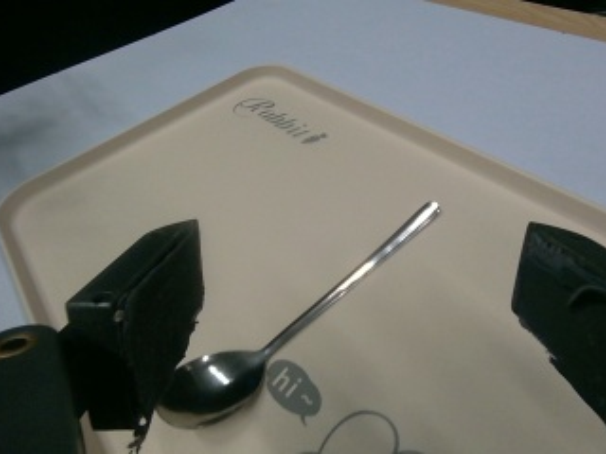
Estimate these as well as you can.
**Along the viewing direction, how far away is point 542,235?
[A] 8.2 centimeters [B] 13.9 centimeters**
[A]

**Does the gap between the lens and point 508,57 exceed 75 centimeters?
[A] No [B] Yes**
[A]

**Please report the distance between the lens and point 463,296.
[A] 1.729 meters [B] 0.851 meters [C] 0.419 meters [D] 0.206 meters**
[D]

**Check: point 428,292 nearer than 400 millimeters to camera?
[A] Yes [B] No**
[A]

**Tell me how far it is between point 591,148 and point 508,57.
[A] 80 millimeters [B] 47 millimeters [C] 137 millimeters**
[C]

